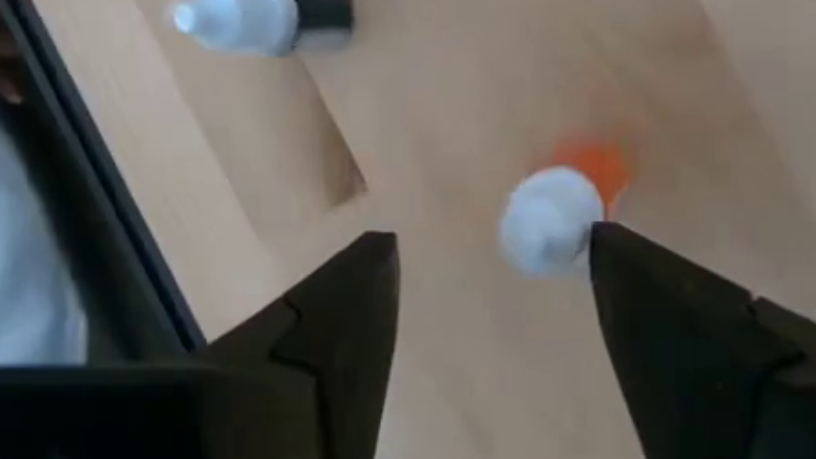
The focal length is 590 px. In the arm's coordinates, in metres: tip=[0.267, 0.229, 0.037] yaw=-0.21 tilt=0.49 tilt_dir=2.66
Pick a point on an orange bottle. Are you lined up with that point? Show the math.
Orange bottle: at (557, 209)
Where the gripper would land: (497, 243)
Gap right in the image ~ 0.010 m
Gap up in the image ~ 0.008 m
Image right, in the arm's axes = (cos(yaw), sin(yaw)) = (cos(-0.21), sin(-0.21)) = (0.978, -0.208)
Image up, in the arm's axes = (-sin(yaw), cos(yaw)) = (0.208, 0.978)
Move = gap right * image right + gap up * image up = 0.010 * (0.978, -0.208) + 0.008 * (0.208, 0.978) = (0.011, 0.006) m
New position = tip + move = (0.267, 0.229) + (0.011, 0.006) = (0.278, 0.235) m
Length of the move = sqrt(0.011**2 + 0.006**2) = 0.013 m
Lined up (within 0.02 m)? 0.013 < 0.02, so yes
